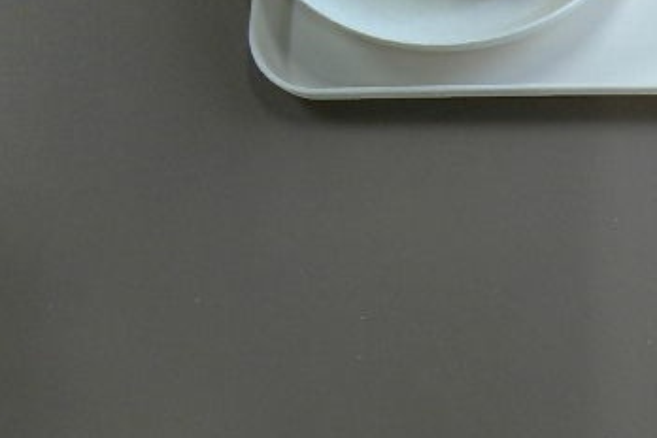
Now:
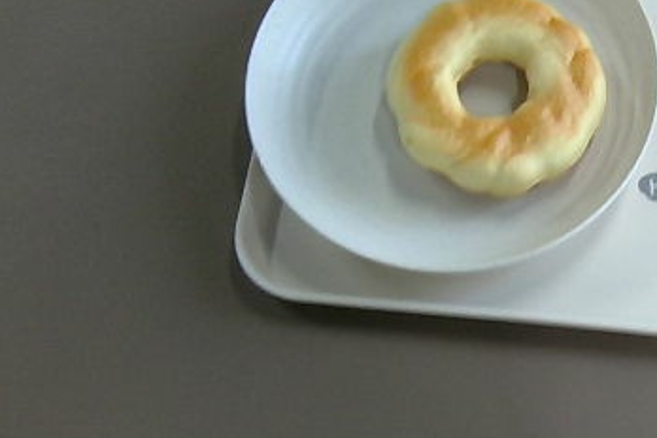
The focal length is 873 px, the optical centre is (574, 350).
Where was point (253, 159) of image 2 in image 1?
out of view
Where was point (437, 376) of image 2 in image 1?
[465, 160]
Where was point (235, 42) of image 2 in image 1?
out of view
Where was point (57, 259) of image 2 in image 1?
[79, 86]
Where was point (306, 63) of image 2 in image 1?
out of view
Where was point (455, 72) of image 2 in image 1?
out of view
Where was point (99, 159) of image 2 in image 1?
out of view
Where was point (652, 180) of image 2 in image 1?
out of view
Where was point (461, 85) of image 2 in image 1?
out of view
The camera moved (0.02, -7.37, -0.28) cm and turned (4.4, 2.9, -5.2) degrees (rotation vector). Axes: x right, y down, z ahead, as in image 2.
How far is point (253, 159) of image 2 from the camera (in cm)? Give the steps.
Match in image 1: out of view, so can't triangulate
Depth by eye ≈ 42.6 cm
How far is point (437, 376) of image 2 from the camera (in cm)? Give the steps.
Match in image 1: (465, 160)
Lens distortion: small
Corrected for the turn = (465, 160) rotated by (-4.4, -2.9, 5.2) degrees = (436, 217)
Shift in y = 217 - 376 = -159 px
Pixels from centre = 217 - 350 = -133 px
Depth = (focal length * move down - pixels from centre * move ahead) / shift = (873 * (-7.37) - (-133) * (-0.28)) / (-159) = (-6434.01 - 37.24) / (-159) = -6471.25 / (-159) = 40.7 cm
